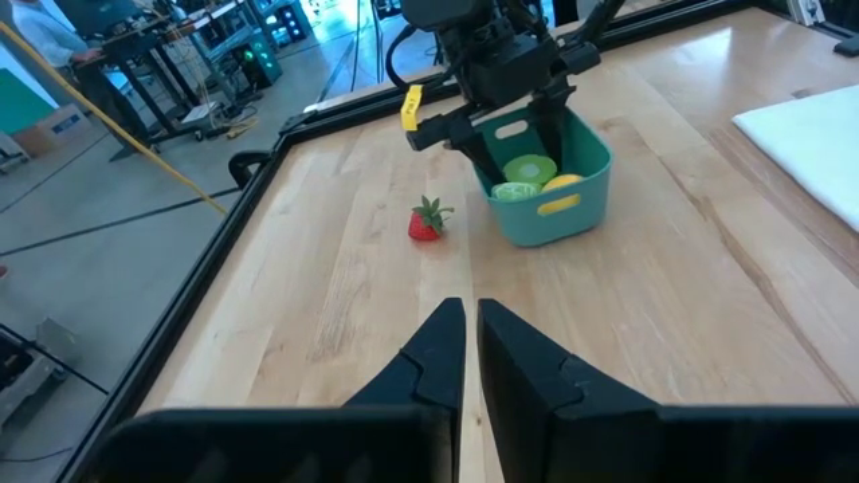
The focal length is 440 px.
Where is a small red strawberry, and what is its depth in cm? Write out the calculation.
Pixel: (427, 222)
Edge pixels: (418, 239), (437, 199)
Apparent span = √((437 − 418)² + (239 − 199)²) = 44 px
True span ≈ 4.2 cm
Depth = focal length × true span ÷ apparent span = 440 × 4.2 ÷ 44 = 42.0 cm
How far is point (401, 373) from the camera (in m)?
0.068
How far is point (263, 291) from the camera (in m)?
0.446
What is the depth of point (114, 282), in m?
2.318
